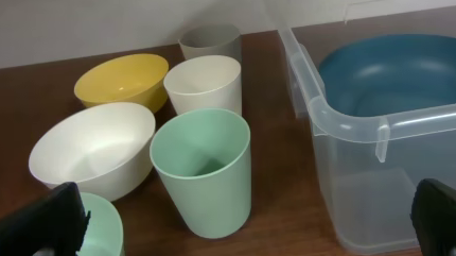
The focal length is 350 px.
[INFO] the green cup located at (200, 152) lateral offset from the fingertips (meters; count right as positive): -0.044
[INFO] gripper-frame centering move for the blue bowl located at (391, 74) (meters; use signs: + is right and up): [+0.166, -0.106]
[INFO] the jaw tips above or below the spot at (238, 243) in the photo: above
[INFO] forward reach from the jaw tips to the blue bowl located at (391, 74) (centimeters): 30.0
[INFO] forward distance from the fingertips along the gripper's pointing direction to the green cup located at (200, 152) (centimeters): 16.7
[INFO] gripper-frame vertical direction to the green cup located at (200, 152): down
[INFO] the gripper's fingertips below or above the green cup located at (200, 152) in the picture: below
